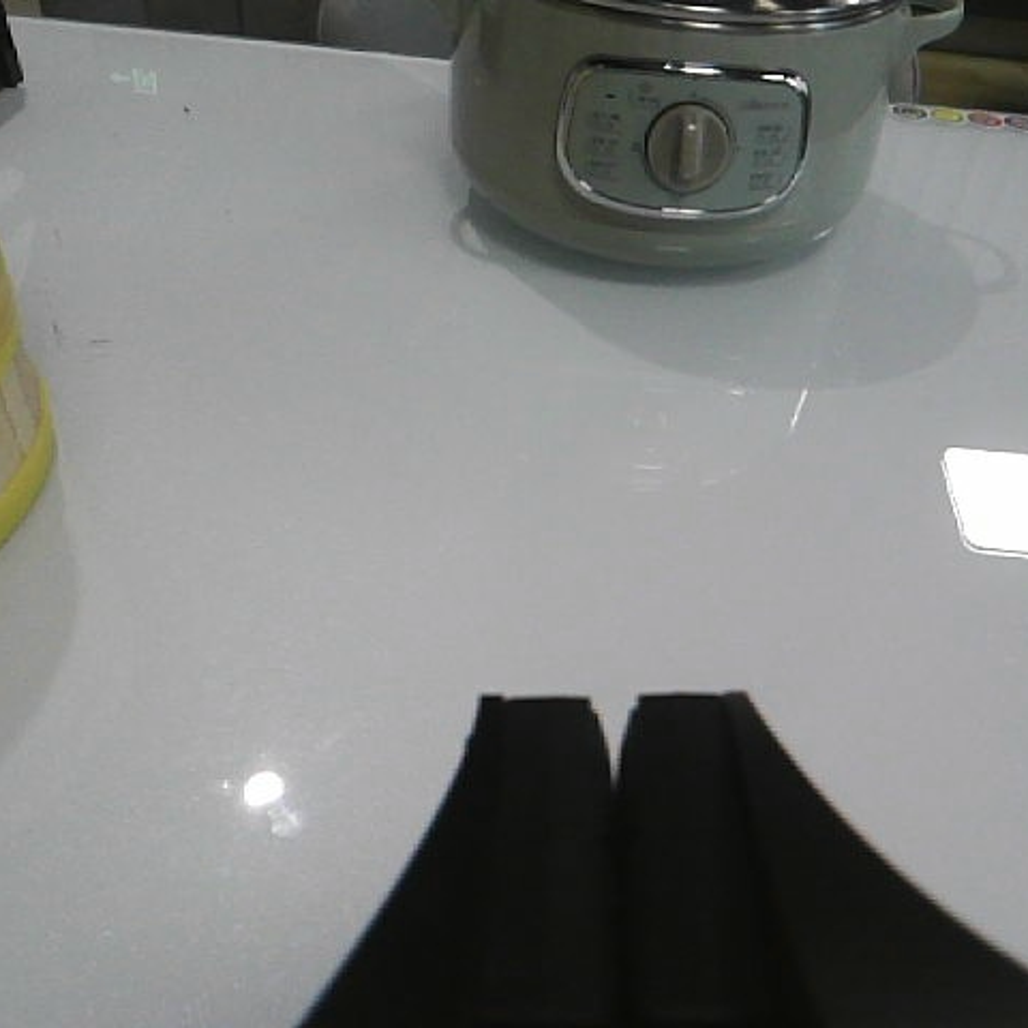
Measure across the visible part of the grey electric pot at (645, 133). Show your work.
Real size ≈ 22.8 cm
Edge pixels: (452, 133), (877, 133)
Size in the image = 877 - 452 = 425 px
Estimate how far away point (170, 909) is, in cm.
29.7
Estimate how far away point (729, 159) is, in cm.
50.7
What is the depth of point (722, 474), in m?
0.452
